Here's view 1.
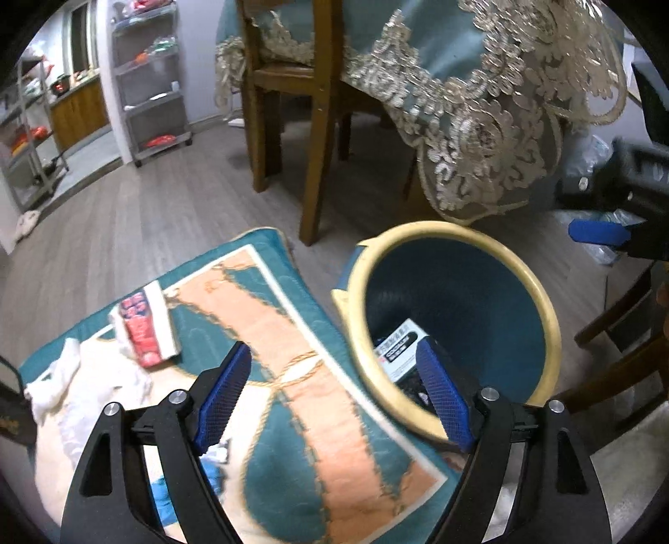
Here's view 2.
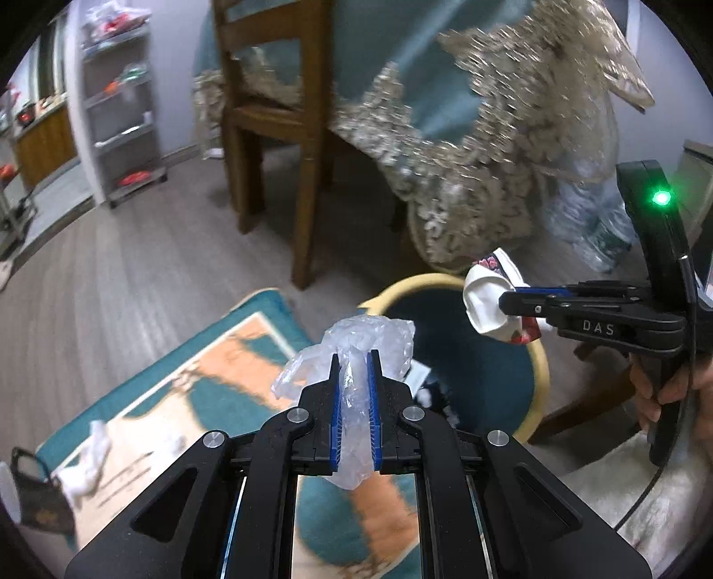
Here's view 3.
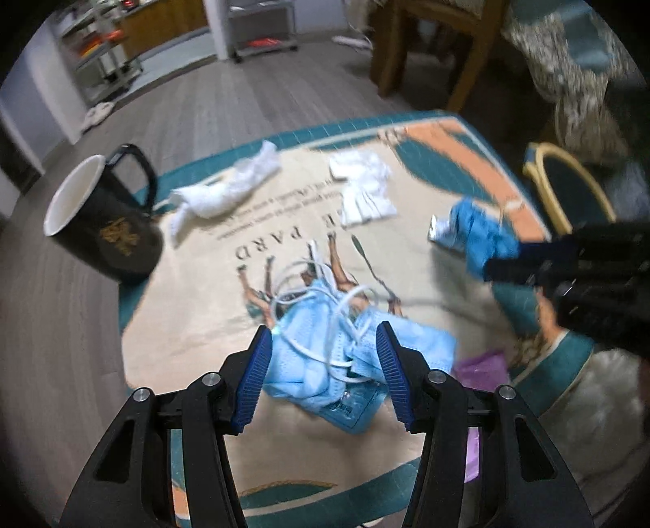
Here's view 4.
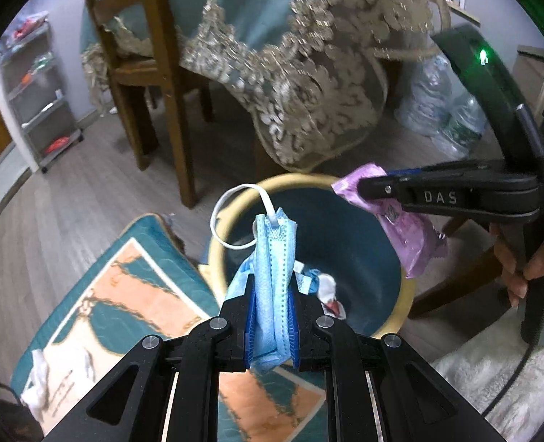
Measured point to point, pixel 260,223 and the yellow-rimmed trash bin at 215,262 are 13.2 cm apart.
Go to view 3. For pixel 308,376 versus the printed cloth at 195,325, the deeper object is the printed cloth at 195,325.
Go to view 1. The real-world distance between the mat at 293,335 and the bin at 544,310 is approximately 29.7 cm.
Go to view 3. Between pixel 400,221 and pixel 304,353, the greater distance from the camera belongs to pixel 400,221.
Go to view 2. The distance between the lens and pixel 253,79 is 43.2 cm.
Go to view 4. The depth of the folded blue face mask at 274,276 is 11.2 cm.
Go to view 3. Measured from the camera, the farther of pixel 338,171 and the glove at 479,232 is pixel 338,171.
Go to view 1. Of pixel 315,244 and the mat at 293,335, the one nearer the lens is the mat at 293,335.
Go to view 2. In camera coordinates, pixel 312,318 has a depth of 63.2 cm.
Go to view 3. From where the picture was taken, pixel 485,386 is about 15.0 cm away.
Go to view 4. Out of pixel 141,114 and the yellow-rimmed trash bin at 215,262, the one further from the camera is pixel 141,114.
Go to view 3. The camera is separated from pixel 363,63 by 86.4 cm.
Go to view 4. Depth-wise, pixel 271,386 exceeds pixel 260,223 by 6.2 cm.
